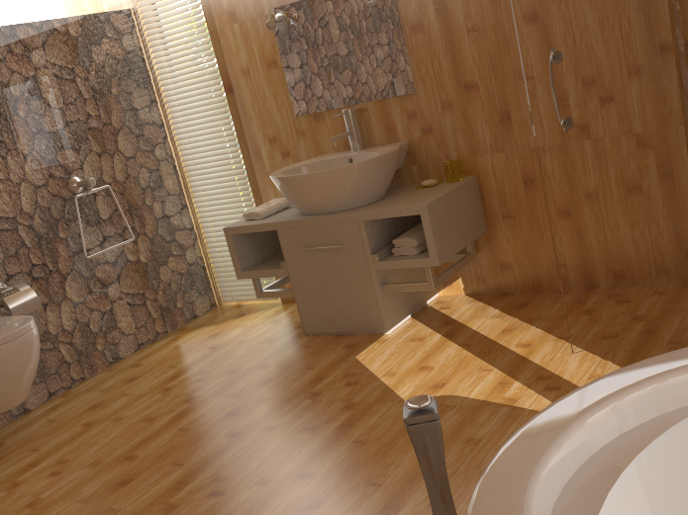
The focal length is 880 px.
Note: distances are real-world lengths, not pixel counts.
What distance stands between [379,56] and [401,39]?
0.46ft

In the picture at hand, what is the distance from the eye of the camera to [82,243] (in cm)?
423

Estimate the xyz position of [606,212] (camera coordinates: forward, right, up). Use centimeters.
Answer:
(310, 92, 16)

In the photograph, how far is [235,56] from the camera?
4526 millimetres

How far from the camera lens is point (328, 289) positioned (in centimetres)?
404

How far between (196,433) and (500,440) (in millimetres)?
1232

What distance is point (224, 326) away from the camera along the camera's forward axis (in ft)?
15.4

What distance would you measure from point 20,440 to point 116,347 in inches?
33.8

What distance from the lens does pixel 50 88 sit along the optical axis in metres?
4.29

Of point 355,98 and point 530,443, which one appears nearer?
point 530,443

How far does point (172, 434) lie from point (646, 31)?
2265 mm

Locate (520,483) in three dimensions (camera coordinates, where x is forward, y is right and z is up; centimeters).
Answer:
(108, 22, -28)

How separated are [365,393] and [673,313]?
118 centimetres

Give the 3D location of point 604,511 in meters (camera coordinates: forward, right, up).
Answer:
(1.21, 0.37, -0.36)

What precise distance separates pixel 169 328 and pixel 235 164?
97cm

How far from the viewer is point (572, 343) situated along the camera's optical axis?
3.15 meters

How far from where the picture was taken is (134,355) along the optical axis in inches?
180

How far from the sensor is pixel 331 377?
358cm

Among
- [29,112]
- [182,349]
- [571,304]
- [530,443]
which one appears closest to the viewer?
[530,443]

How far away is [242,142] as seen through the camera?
4684 millimetres

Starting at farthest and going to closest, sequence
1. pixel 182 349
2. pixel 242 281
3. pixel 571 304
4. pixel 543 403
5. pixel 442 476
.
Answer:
pixel 242 281 > pixel 182 349 > pixel 571 304 > pixel 543 403 > pixel 442 476

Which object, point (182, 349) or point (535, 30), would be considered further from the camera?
point (182, 349)

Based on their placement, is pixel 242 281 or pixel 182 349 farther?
pixel 242 281
